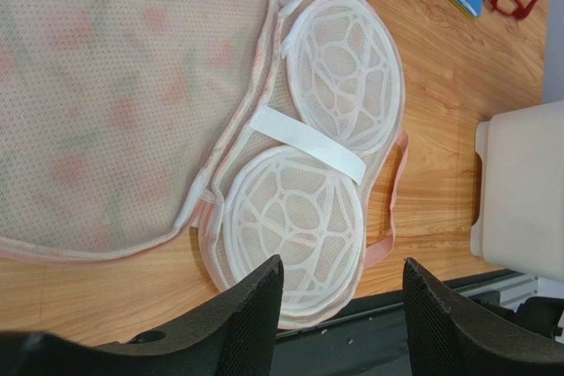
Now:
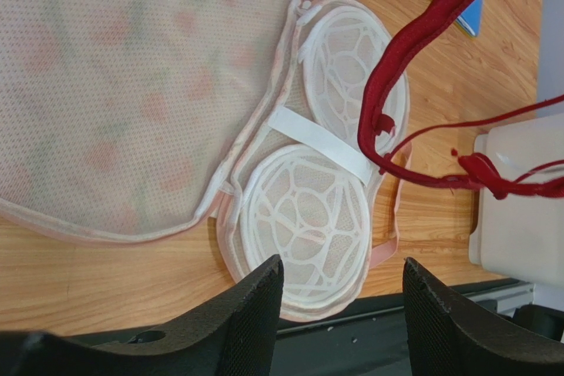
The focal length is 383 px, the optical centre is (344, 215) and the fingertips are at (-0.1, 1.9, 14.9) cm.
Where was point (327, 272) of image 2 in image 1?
[319, 276]
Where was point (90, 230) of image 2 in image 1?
[59, 251]
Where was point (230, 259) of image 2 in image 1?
[214, 270]
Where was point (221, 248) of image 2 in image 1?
[204, 258]
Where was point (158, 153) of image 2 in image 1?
[131, 163]
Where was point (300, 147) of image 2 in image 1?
[286, 149]
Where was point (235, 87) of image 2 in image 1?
[213, 88]
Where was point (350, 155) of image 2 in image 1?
[340, 153]
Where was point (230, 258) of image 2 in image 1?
[213, 269]
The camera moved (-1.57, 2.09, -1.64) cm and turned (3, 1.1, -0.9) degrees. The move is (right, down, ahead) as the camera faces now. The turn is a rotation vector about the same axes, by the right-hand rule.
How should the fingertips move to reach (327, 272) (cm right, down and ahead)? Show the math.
Match in image 1: (319, 276)
Lens distortion: small
With the camera's turn undone = (319, 276) rotated by (-3, -1.1, 0.9) degrees = (310, 296)
Parallax in y = 296 - 272 = 24 px
Pixels from centre = 296 - 215 = 81 px
Depth = (focal length * move down - pixels from centre * move ahead) / parallax = (383 * 2.09 - 81 * (-1.64)) / 24 = (800.47 - (-132.84)) / 24 = 933.31 / 24 = 38.9 cm
Right of the camera = (x - centre x) * depth / focal length = (327 - 344) * 38.9 / 383 = -1.7 cm
Down from the camera = (y - centre y) * depth / focal length = (272 - 215) * 38.9 / 383 = 5.8 cm
From the fingertips = (right, down, depth) - fingertips = (-1.7, 5.8, 38.9) - (-0.1, 1.9, 14.9) = (-1.6, 3.9, 24.0) cm
Would closing now pinch that exact spot? no
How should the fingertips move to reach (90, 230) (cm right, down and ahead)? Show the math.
Match in image 1: (59, 251)
Lens distortion: small
With the camera's turn undone = (59, 251) rotated by (-3, -1.1, 0.9) degrees = (45, 267)
Parallax in x = 45 - 90 = -45 px
Pixels from centre = 45 - 344 = -299 px
Depth = (focal length * move right - pixels from centre * move ahead) / parallax = (383 * (-1.57) - (-299) * (-1.64)) / (-45) = (-601.31 - 490.36) / (-45) = -1091.67 / (-45) = 24.3 cm
Right of the camera ≈ -16.3 cm
Down from the camera ≈ 1.0 cm
From the fingertips = (right, down, depth) - fingertips = (-16.3, 1.0, 24.3) - (-0.1, 1.9, 14.9) = (-16.2, -0.9, 9.4) cm
Would closing now pinch that exact spot? no
